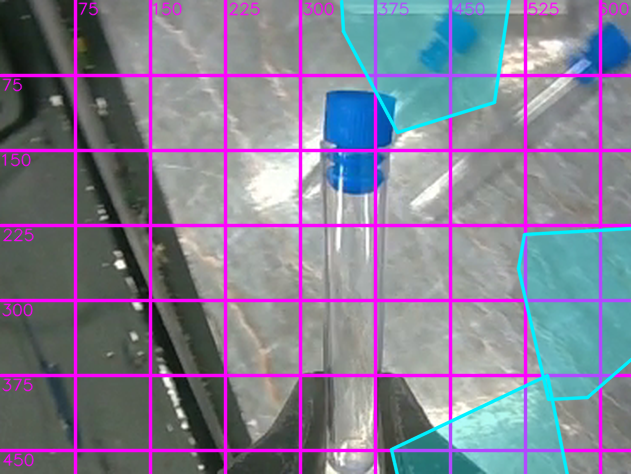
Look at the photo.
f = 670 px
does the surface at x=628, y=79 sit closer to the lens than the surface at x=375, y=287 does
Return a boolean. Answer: false
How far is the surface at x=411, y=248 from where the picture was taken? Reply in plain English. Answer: 241mm from the camera.
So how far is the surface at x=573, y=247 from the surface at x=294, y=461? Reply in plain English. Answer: roughly 156mm
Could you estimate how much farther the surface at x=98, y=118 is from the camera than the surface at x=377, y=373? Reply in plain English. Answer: The surface at x=98, y=118 is farther by 151mm.
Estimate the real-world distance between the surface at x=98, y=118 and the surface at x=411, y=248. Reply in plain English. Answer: Roughly 149mm.
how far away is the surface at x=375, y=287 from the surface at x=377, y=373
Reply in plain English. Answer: Just about 21mm.
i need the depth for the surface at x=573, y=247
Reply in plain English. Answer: Approximately 218mm.
